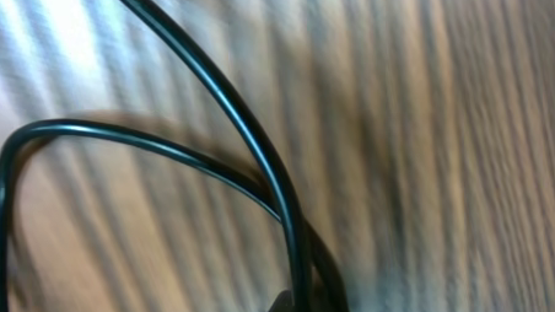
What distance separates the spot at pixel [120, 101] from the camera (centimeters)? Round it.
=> about 9 centimeters
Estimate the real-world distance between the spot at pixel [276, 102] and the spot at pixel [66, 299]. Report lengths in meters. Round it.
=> about 0.08 meters
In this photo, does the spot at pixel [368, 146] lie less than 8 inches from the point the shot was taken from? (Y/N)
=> Y
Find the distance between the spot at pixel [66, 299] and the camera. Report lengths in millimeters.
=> about 110 millimeters
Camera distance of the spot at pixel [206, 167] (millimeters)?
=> about 90 millimeters
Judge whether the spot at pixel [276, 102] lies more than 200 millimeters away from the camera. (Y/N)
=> N
